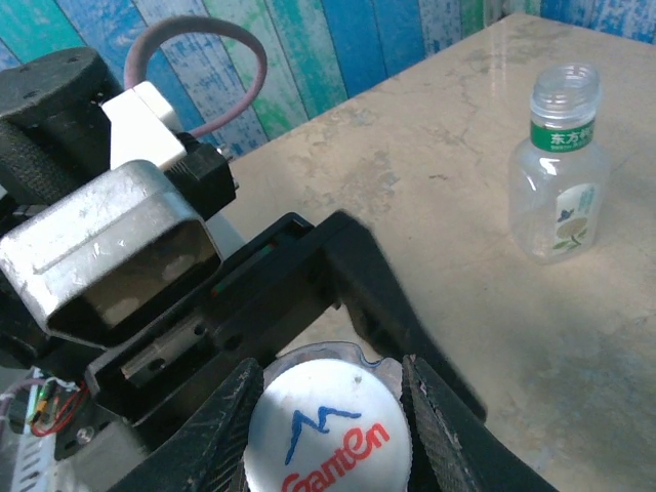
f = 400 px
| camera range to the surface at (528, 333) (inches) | 13 |
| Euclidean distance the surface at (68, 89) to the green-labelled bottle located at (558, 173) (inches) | 12 |
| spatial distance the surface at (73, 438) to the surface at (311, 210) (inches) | 13 |
